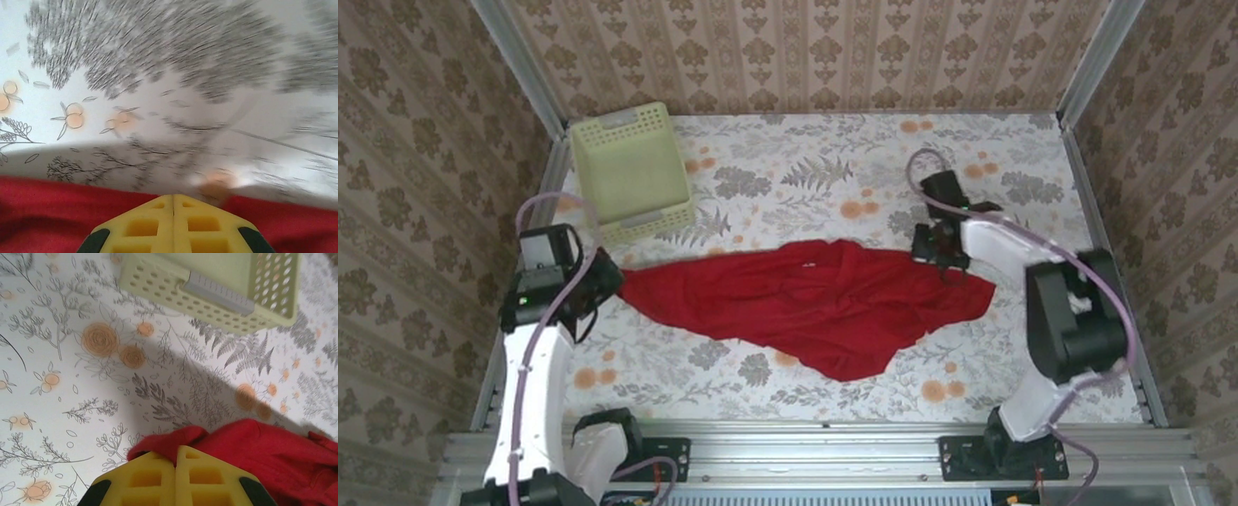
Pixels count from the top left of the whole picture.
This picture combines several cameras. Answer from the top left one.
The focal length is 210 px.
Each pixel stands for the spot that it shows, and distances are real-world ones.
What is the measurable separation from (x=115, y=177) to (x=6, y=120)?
0.077m

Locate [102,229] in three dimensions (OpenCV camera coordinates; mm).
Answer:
(-21, 32, 64)

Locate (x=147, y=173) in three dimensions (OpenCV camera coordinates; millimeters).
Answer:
(-14, 28, 124)

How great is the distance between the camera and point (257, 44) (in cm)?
11.4

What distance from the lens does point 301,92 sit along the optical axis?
0.376 feet

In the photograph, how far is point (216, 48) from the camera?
0.115 metres

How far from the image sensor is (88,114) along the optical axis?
4.84 inches

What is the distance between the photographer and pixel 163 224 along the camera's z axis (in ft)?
0.218

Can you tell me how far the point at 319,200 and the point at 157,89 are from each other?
11.5 cm

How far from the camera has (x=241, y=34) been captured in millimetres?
114

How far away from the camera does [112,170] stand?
12.5 centimetres

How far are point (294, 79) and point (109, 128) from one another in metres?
0.110

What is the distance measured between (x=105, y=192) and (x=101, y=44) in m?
0.086

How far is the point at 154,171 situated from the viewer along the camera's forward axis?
12.4 centimetres
